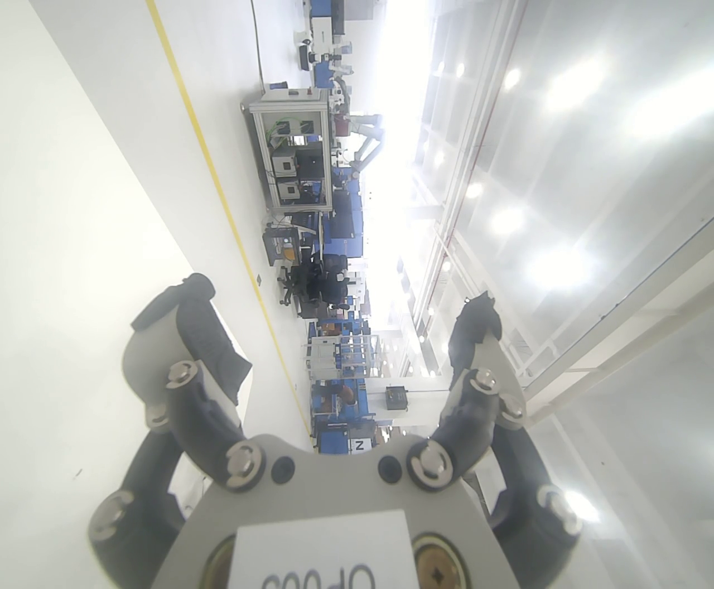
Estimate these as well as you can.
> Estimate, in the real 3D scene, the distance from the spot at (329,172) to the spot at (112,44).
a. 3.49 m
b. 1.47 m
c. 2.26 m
c
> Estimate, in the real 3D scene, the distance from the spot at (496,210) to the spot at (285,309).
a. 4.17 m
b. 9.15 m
a
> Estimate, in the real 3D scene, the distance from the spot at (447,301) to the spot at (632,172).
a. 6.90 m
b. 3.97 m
b
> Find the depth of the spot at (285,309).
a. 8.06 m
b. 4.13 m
b
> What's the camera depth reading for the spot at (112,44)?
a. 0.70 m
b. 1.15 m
b
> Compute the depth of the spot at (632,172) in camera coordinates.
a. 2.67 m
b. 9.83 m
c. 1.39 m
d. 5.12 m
a
